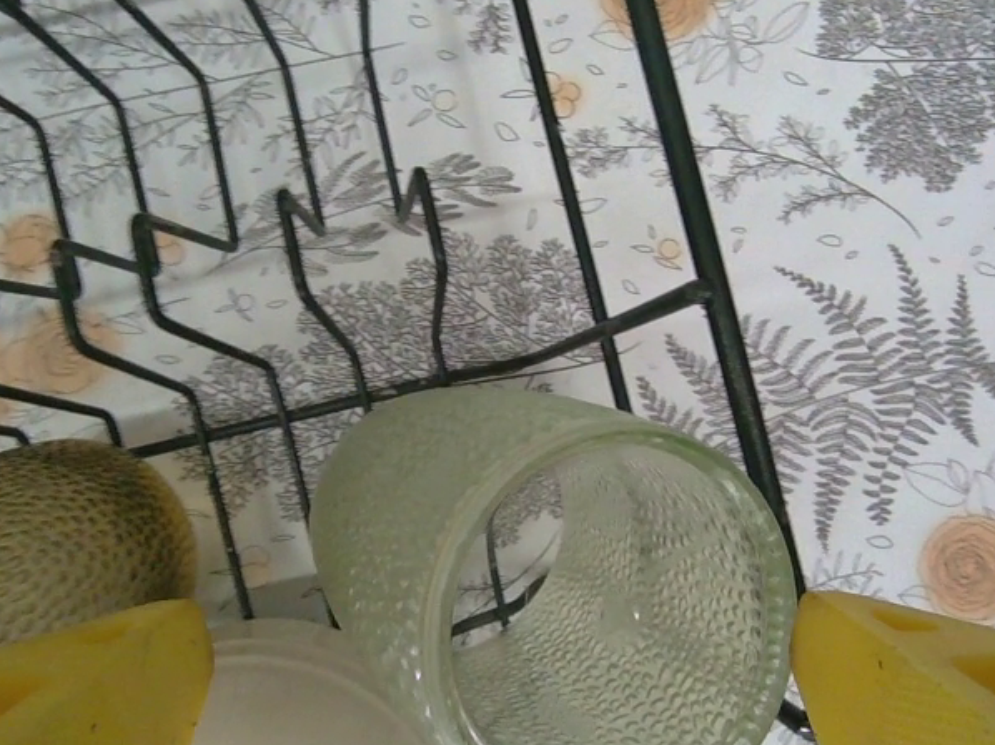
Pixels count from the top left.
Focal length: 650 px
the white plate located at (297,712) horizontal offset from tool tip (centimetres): left: 5.0
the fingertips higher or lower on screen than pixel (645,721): higher
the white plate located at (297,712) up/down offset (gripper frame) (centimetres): down: 7.4
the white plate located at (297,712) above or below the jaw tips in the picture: below
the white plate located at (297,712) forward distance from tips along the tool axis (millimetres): 43
